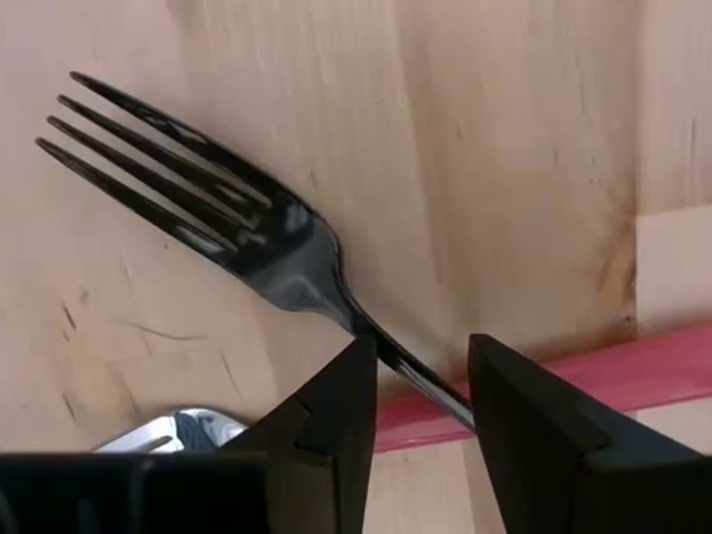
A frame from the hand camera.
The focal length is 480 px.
Which side of the red handle do I put my fingers on to slide it closer to the gripper, right or left, in the camera view?
A: right
B: left
Answer: A
Turning the picture 90 degrees anticlockwise into portrait, which half would hold the red handle, the top or bottom?
A: top
B: bottom
Answer: A
